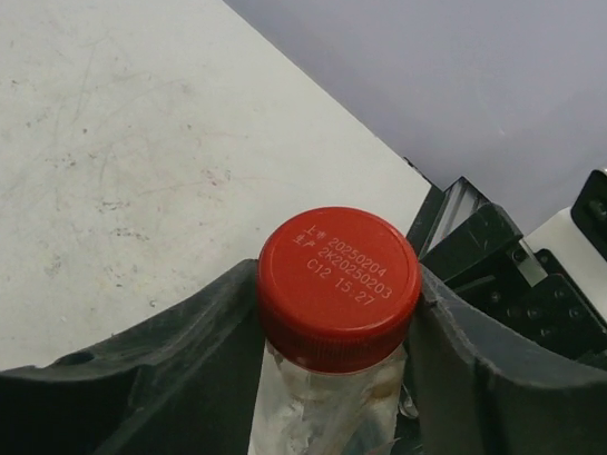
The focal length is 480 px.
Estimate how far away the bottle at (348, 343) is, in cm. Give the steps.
Actual size ~ 3.3 cm
Opposite edges: (266, 340), (401, 345)
Size in the image = sqrt((401 - 266)**2 + (345 - 340)**2) = 135 px
Depth = focal length * actual size / size in the image = 480 * 3.3 / 135 = 11.7 cm
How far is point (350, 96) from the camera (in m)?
0.752
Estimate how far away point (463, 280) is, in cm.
22.5
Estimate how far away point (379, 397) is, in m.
0.147
